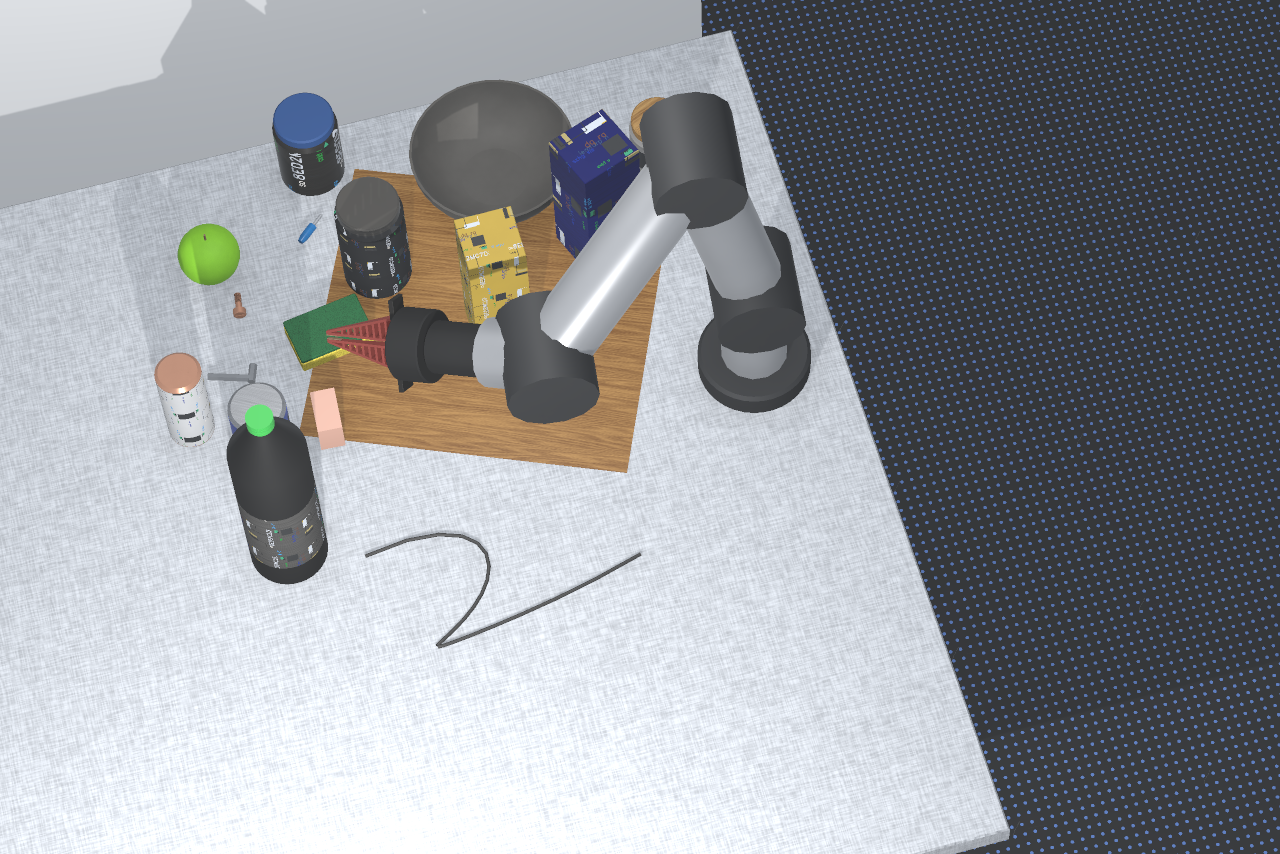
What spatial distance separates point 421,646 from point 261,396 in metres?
0.332

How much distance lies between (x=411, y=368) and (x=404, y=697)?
37.5 cm

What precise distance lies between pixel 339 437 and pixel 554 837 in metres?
0.546

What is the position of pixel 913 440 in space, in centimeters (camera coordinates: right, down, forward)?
(38.4, 1.9, 553.9)

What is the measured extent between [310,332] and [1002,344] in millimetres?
1380

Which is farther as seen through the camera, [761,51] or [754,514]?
[761,51]

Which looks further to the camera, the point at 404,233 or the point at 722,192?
the point at 404,233

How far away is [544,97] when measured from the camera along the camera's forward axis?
4662mm

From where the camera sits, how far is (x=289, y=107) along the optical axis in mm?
4598

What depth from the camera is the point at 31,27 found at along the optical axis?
469.3cm

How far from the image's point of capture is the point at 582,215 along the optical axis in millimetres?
4506

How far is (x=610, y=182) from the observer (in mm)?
4467

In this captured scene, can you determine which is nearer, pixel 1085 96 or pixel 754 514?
pixel 754 514

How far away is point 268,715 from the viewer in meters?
4.355

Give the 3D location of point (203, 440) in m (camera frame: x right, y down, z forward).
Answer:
(-0.499, 0.015, 4.511)

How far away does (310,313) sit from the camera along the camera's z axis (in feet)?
15.000

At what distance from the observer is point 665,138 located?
13.504 ft
